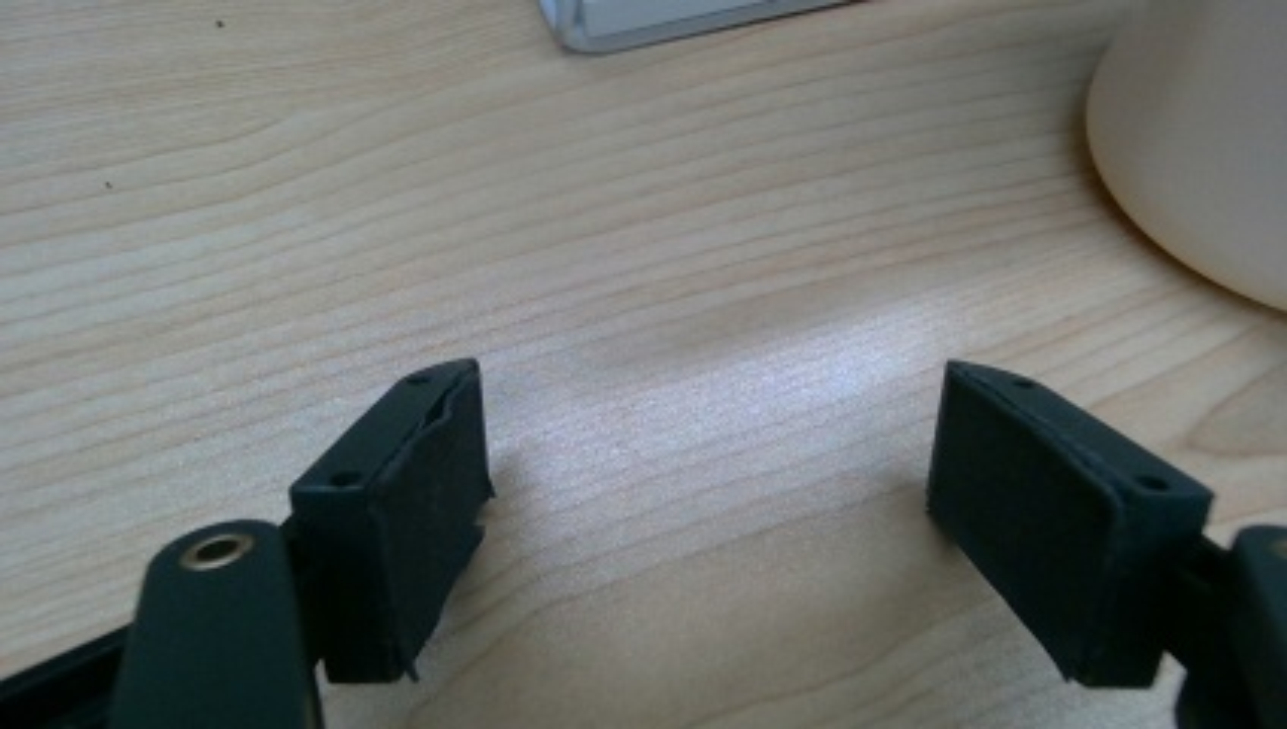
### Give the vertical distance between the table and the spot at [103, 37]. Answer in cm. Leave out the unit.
0.0

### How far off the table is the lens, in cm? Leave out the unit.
10.3

